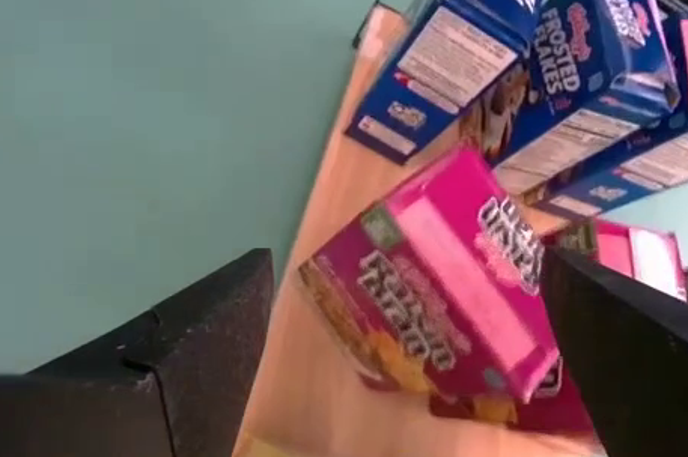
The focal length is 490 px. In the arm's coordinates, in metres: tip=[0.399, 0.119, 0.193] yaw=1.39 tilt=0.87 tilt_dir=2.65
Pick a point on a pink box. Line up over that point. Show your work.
Pink box: at (422, 286)
Going straight down, the gripper lands at: (301, 357)
Offset right in the picture ~ 0.015 m
Offset up in the picture ~ 0.008 m
Picture right, in the arm's axes = (cos(yaw), sin(yaw)) = (cos(1.39), sin(1.39)) = (0.180, 0.984)
Picture up, in the arm's axes = (-sin(yaw), cos(yaw)) = (-0.984, 0.180)
Move = offset right * picture right + offset up * picture up = 0.015 * (0.180, 0.984) + 0.008 * (-0.984, 0.180) = (-0.005, 0.016) m
New position = tip + move = (0.399, 0.119) + (-0.005, 0.016) = (0.394, 0.135) m
Distance to move = sqrt((-0.005)**2 + 0.016**2) = 0.017 m
Already lined up (within 0.02 m)? 0.017 < 0.02, so yes
